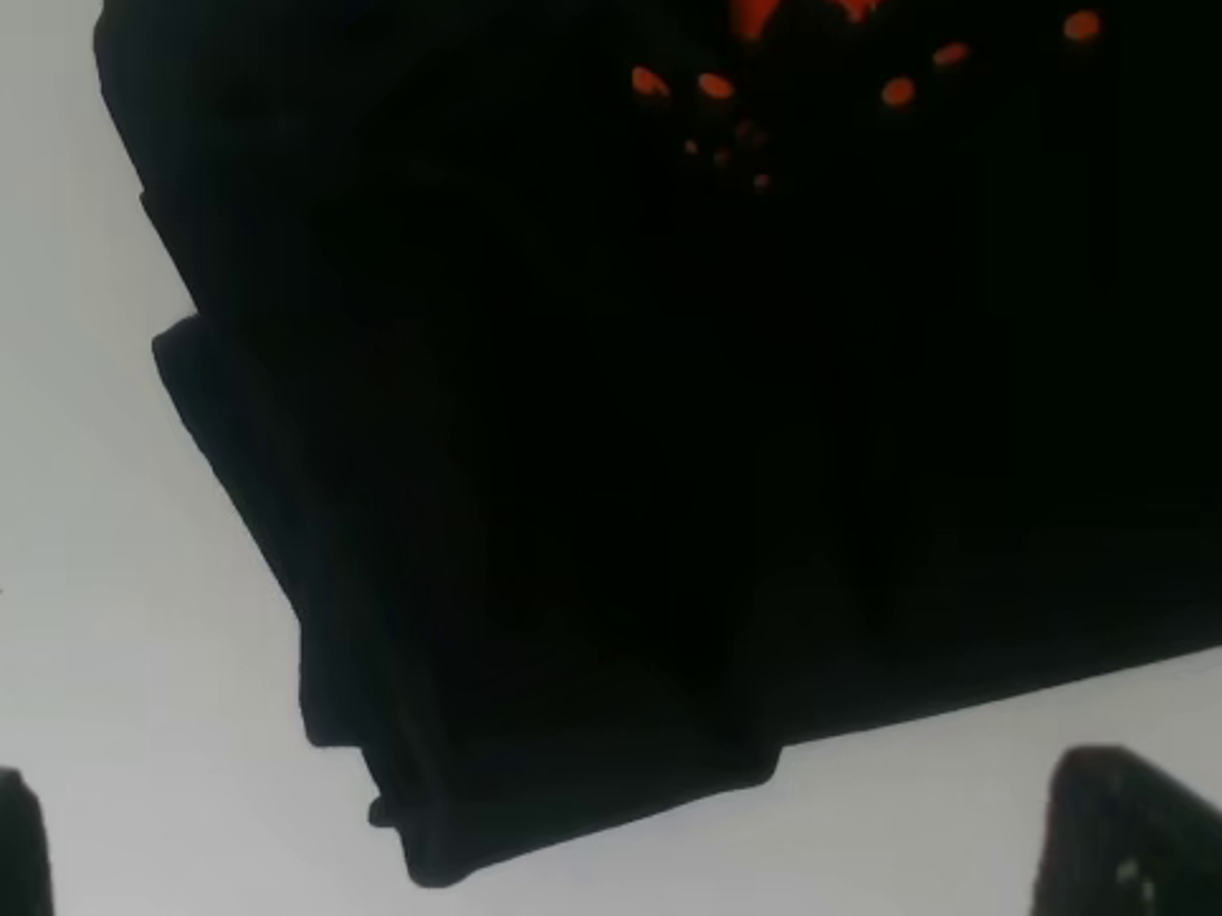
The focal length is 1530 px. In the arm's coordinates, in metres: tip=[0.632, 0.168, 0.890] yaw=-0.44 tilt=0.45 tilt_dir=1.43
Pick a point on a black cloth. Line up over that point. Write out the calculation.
Black cloth: pixel (681, 393)
Spot straight below the gripper: (622, 632)
Offset right in the image ≈ 0.012 m
Offset up in the image ≈ 0.041 m
Image right, in the arm's axes = (cos(yaw), sin(yaw)) = (cos(-0.44), sin(-0.44)) = (0.905, -0.426)
Image up, in the arm's axes = (-sin(yaw), cos(yaw)) = (0.426, 0.905)
Move = offset right · image right + offset up · image up = 0.012 · (0.905, -0.426) + 0.041 · (0.426, 0.905) = (0.028, 0.032) m
Target = tip + move = (0.632, 0.168) + (0.028, 0.032) = (0.660, 0.200) m
Distance to move = √(0.028² + 0.032²) = 0.043 m
Lined up before the move (within 0.02 m)? 0.043 ≥ 0.02, so no
